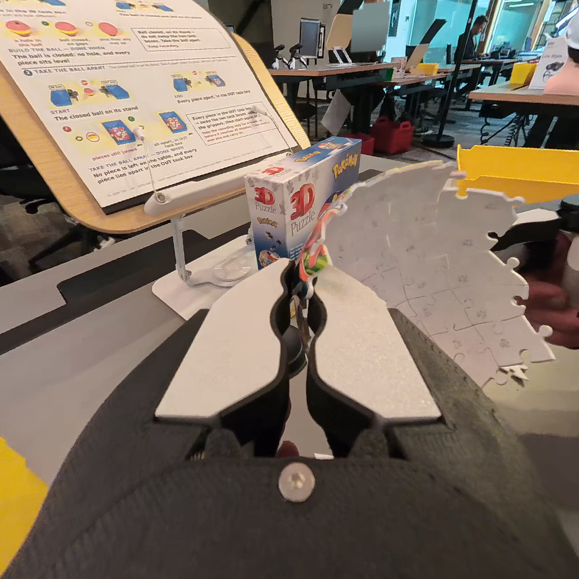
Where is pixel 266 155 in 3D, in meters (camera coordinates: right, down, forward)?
(-0.031, -0.186, 0.395)

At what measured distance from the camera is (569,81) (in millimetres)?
1291

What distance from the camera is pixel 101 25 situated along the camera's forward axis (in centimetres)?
33.3

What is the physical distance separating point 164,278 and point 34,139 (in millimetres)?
245

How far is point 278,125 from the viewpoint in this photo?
16.59 inches

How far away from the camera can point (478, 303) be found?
0.518 ft

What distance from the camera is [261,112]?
1.323 feet

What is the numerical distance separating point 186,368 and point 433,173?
4.95 inches

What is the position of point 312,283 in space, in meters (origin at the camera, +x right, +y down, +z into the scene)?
(0.009, -0.002, 0.108)

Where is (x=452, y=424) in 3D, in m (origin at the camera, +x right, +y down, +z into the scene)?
(0.035, 0.029, 0.061)

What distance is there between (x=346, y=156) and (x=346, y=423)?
37.2cm

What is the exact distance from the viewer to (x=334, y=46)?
235.0 centimetres

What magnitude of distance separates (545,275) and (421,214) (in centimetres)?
16.4

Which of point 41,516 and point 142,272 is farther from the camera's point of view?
point 142,272

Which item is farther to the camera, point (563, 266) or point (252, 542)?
point (563, 266)

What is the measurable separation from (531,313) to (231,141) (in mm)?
377

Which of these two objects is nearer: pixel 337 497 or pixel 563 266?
pixel 337 497

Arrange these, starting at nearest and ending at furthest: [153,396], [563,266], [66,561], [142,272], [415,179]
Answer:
[66,561] → [153,396] → [415,179] → [563,266] → [142,272]

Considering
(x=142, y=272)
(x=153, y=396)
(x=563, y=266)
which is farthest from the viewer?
(x=142, y=272)

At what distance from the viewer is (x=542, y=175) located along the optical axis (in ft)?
2.029

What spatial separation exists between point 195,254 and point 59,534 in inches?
20.78

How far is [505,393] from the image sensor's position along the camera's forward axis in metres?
0.300

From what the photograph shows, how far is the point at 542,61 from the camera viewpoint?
1.431 metres
